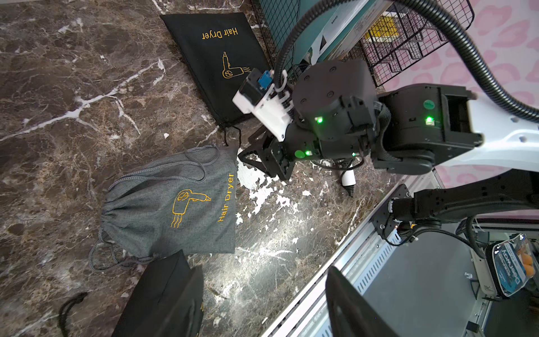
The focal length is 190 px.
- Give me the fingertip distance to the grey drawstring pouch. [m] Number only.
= 0.241
